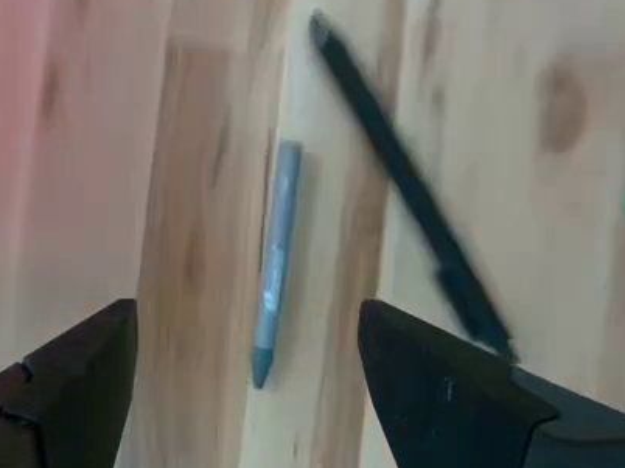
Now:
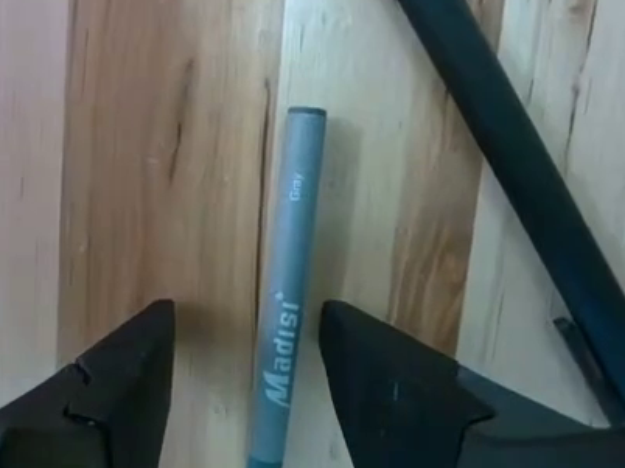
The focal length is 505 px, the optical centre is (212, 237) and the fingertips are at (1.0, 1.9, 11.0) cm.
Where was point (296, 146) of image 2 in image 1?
[286, 161]
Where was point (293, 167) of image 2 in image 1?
[283, 173]
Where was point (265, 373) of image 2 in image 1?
[264, 293]
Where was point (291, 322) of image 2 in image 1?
[280, 260]
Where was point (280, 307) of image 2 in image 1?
[274, 252]
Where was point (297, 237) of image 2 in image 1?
[286, 210]
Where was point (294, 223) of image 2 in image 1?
[285, 203]
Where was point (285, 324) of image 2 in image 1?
[277, 261]
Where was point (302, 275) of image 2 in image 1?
[288, 235]
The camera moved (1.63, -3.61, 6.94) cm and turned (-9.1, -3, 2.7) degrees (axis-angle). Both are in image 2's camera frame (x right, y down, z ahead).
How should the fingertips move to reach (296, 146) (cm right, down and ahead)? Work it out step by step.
Same point in image 1: (286, 161)
Lens distortion: small
Without the rotation = (286, 161) rotated by (9.1, 3, -2.7) degrees = (311, 71)
Shift in y = 71 - 146 = -75 px
Pixels from centre = 71 - 237 = -166 px
Depth = (focal length * move down - pixels from centre * move ahead) / shift = (505 * (-3.61) - (-166) * 6.94) / (-75) = (-1823.05 - (-1152.04)) / (-75) = -671.01 / (-75) = 8.9 cm
Right of the camera = (x - centre x) * depth / focal length = (296 - 212) * 8.9 / 505 = 1.5 cm
Down from the camera = (y - centre y) * depth / focal length = (146 - 237) * 8.9 / 505 = -1.6 cm
From the fingertips = (right, down, depth) - fingertips = (1.5, -1.6, 8.9) - (1.0, 1.9, 11.0) = (0.5, -3.5, -2.1) cm
Between the fingers? no
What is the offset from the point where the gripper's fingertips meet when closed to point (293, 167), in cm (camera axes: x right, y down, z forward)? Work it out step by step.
Same point in image 1: (283, 173)
Lens distortion: small
Without the rotation = (283, 173) rotated by (9.1, 3, -2.7) degrees = (308, 84)
Shift in y = 84 - 167 = -83 px
Pixels from centre = 84 - 237 = -153 px
Depth = (focal length * move down - pixels from centre * move ahead) / shift = (505 * (-3.61) - (-153) * 6.94) / (-83) = (-1823.05 - (-1061.82)) / (-83) = -761.23 / (-83) = 9.2 cm
Right of the camera = (x - centre x) * depth / focal length = (293 - 212) * 9.2 / 505 = 1.5 cm
Down from the camera = (y - centre y) * depth / focal length = (167 - 237) * 9.2 / 505 = -1.3 cm
From the fingertips = (right, down, depth) - fingertips = (1.5, -1.3, 9.2) - (1.0, 1.9, 11.0) = (0.5, -3.2, -1.8) cm
Between the fingers? no
